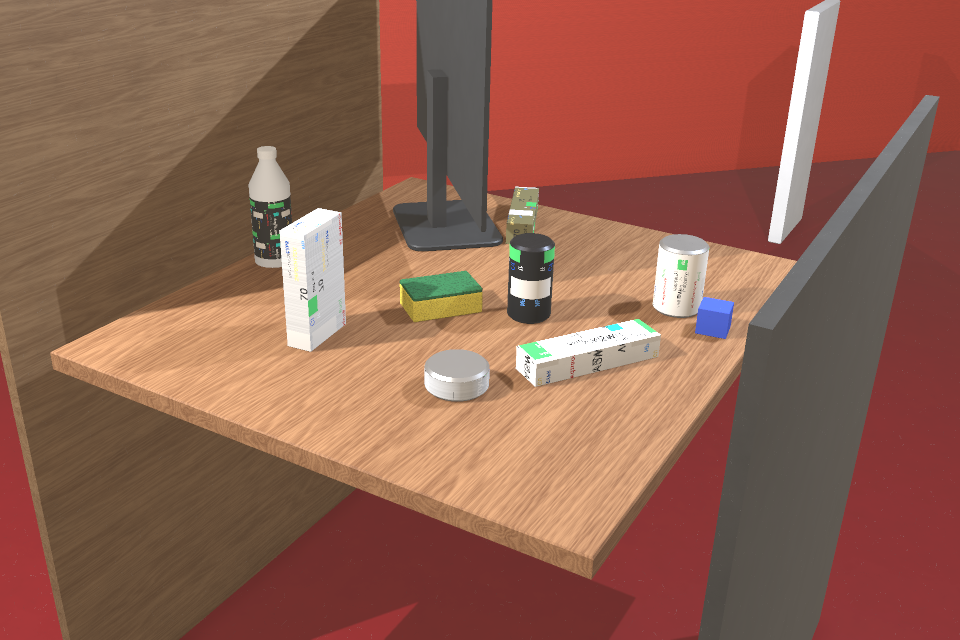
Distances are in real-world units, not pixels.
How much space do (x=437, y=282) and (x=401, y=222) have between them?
33.3cm

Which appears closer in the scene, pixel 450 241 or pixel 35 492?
pixel 35 492

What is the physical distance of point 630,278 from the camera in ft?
5.45

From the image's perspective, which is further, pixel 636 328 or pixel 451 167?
pixel 451 167

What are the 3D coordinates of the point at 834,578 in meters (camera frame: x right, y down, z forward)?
(0.746, 0.544, 2.126)

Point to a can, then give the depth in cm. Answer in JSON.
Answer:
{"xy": [680, 275], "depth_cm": 149.9}

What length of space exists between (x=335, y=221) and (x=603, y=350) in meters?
0.41

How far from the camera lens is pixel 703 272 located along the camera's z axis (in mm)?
1510

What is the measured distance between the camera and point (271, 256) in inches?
65.22

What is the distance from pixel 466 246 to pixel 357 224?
22.6 cm

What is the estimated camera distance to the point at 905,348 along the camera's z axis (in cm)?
305.9

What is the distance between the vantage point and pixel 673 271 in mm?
1501

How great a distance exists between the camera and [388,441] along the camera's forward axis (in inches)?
47.93

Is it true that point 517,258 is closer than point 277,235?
Yes

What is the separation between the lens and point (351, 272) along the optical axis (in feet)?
5.43

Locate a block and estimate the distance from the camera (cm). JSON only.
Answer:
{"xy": [714, 317], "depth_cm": 146.7}

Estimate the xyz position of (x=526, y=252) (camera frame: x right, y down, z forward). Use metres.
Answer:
(0.067, -0.097, 1.450)

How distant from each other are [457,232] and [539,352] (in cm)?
50.3

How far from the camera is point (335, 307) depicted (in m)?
1.45
